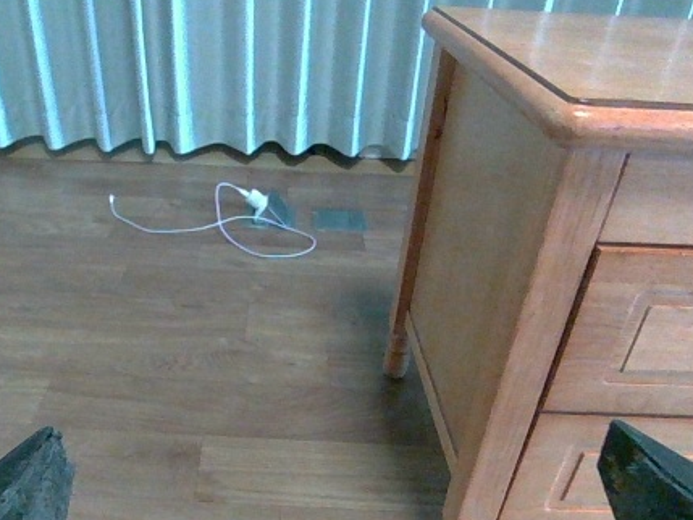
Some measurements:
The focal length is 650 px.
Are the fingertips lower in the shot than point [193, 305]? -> Yes.
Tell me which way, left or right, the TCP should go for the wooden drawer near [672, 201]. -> Right.
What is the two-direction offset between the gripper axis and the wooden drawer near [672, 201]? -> Right by 254 mm, then down by 70 mm.
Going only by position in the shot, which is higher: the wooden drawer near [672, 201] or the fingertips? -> The wooden drawer near [672, 201].
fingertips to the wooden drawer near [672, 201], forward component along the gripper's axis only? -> 317 mm.
